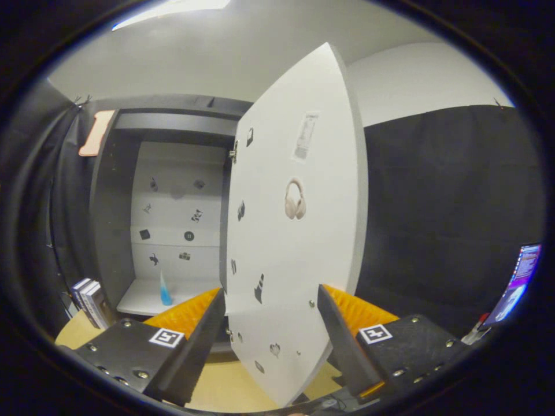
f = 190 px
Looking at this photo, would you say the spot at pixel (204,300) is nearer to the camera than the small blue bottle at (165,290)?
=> Yes.
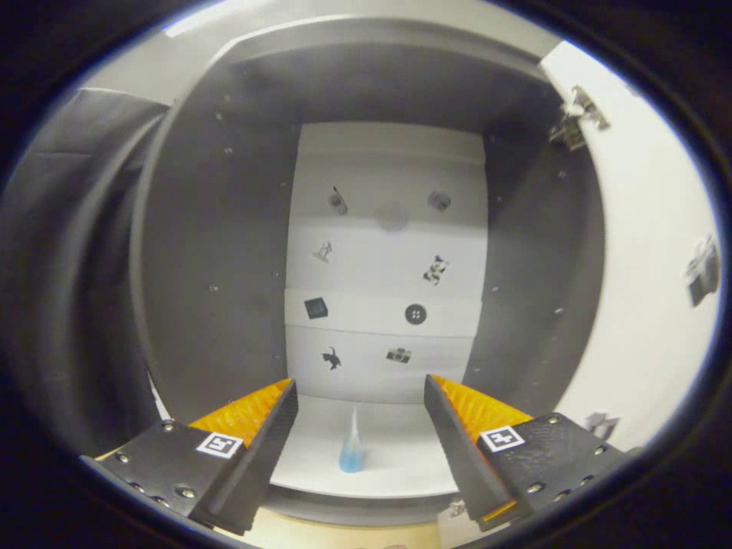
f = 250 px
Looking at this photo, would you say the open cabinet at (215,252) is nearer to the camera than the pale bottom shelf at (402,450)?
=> Yes.
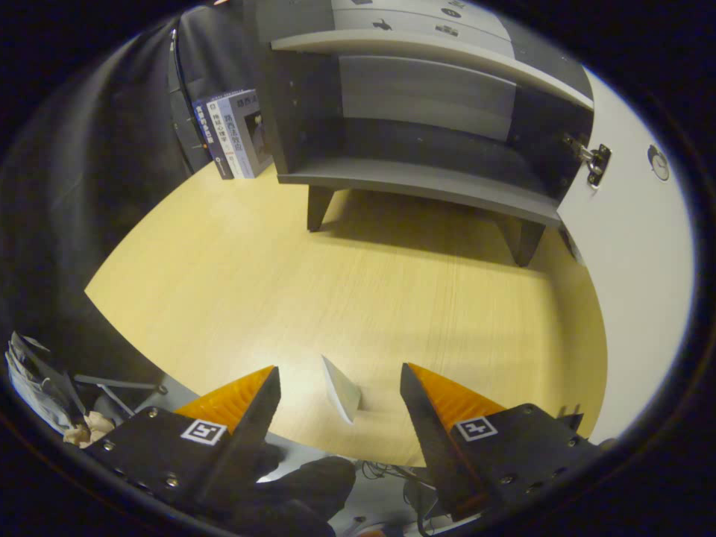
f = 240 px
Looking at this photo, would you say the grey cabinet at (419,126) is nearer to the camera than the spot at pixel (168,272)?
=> No.
